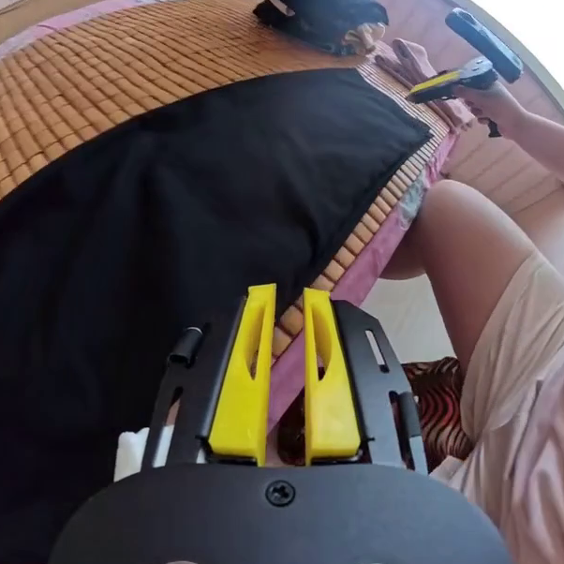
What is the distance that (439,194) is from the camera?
1.612 ft

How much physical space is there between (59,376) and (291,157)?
1.259 ft

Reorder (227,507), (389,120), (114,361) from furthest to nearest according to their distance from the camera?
1. (389,120)
2. (114,361)
3. (227,507)

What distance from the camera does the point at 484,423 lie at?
281 millimetres

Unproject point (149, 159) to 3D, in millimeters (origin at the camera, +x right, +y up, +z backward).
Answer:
(-170, 156, -293)

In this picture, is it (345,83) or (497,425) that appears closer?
(497,425)

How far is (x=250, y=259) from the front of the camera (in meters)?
0.279

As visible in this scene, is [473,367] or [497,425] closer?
[497,425]

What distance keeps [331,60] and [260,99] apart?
413 millimetres

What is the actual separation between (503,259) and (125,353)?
0.532 meters

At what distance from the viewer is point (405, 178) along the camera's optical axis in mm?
460

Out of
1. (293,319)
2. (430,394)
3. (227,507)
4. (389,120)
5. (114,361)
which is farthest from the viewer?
(389,120)

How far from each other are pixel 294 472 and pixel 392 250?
438 mm

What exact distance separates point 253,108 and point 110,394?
1.462 feet

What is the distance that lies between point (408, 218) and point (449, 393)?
330 mm

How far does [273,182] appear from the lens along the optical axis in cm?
32.4

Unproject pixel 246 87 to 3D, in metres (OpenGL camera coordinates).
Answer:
(-0.066, 0.356, -0.408)

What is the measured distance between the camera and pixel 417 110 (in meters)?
0.642

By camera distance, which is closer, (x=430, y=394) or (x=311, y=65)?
(x=430, y=394)

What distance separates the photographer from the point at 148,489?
0.141ft

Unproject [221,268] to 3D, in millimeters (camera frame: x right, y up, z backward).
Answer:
(-62, 14, -267)

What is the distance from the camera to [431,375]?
389 mm

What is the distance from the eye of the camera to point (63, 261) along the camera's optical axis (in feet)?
0.749
